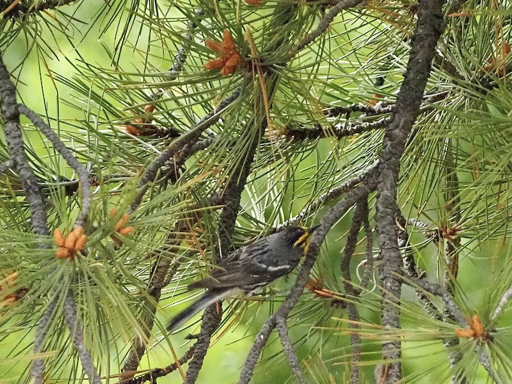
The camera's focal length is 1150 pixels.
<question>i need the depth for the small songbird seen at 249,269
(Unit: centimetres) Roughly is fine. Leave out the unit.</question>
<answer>92</answer>
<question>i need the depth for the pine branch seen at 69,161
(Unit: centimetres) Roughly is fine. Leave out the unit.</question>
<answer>64</answer>
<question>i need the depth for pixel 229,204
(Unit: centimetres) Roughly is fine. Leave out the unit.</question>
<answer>81</answer>
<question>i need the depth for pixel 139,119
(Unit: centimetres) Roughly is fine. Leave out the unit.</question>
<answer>83</answer>
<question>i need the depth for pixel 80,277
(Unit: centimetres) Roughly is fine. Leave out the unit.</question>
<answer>61</answer>
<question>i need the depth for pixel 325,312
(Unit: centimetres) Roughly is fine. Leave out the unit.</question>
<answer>85</answer>
